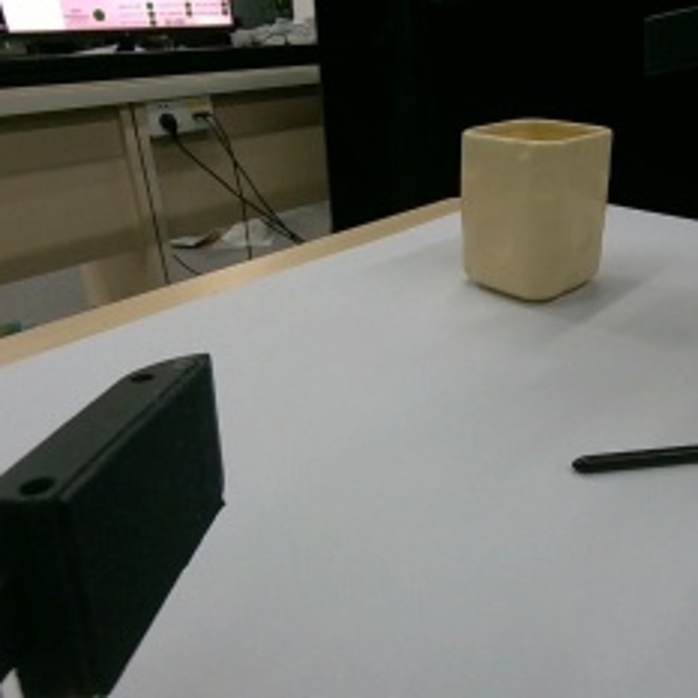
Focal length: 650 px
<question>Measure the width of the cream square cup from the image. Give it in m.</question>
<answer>0.095</answer>
